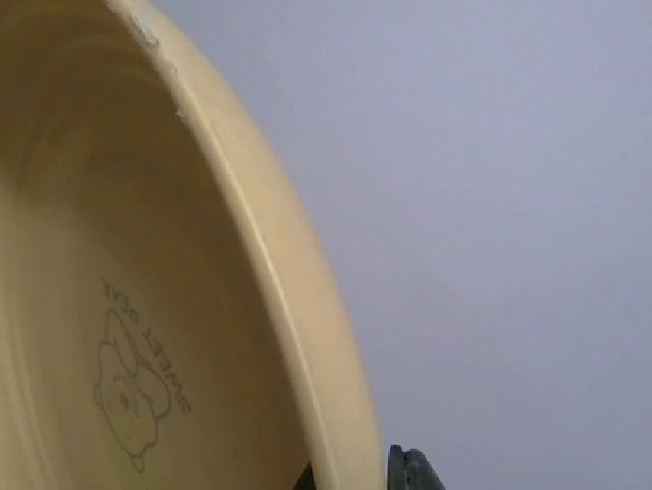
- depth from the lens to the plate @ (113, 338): 164 millimeters.
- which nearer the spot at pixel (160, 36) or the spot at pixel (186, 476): The spot at pixel (160, 36).
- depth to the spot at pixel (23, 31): 137 millimeters.
